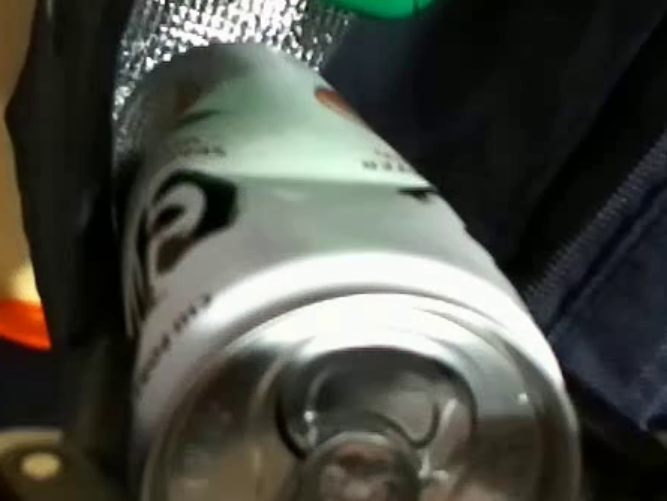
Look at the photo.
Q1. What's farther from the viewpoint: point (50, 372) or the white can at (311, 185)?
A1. point (50, 372)

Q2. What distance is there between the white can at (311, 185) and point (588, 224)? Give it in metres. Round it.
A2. 0.11 meters

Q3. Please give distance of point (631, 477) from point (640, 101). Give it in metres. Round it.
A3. 0.14 meters

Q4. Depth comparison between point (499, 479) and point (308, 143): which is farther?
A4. point (308, 143)

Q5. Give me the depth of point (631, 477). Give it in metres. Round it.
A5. 0.14 meters

